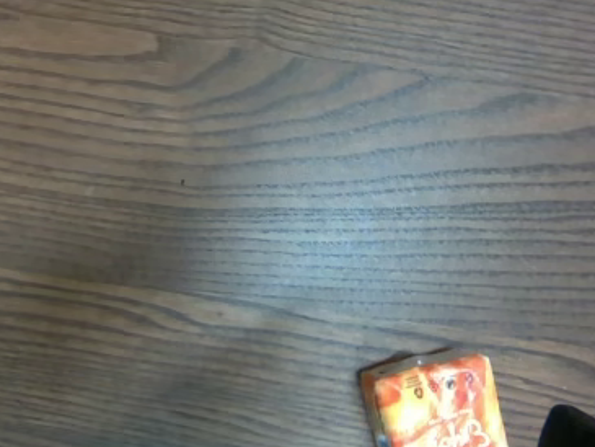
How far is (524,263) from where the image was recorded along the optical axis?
269 millimetres

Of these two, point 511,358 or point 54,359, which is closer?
point 54,359

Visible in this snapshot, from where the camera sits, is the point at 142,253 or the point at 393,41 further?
the point at 393,41

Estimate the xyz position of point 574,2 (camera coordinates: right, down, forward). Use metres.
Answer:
(0.134, -0.108, 0.283)

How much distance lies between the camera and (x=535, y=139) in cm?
27.5

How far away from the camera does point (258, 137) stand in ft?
0.840

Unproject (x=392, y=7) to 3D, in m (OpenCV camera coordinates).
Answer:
(0.045, -0.105, 0.270)

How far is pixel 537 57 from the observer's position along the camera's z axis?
0.912ft

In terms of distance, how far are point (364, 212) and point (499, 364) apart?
9.8cm

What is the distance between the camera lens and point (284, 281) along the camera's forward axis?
0.252 metres

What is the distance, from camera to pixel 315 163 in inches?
10.19

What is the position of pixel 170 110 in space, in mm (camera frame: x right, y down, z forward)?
(-61, -54, 251)

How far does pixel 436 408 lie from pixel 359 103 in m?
0.143

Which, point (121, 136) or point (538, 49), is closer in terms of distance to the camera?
point (121, 136)

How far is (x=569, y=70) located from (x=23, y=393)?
30.6 centimetres

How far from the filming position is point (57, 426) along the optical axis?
232 mm

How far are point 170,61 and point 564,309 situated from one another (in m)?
0.225

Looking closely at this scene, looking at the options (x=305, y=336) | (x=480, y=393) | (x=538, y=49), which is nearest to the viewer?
(x=480, y=393)

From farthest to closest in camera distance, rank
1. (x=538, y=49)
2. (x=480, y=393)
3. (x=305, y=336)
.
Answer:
(x=538, y=49) > (x=305, y=336) > (x=480, y=393)

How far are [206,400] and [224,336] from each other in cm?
3.1

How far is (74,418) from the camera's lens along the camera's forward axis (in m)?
0.234

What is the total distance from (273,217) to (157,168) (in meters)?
0.060

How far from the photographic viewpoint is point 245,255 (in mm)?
251
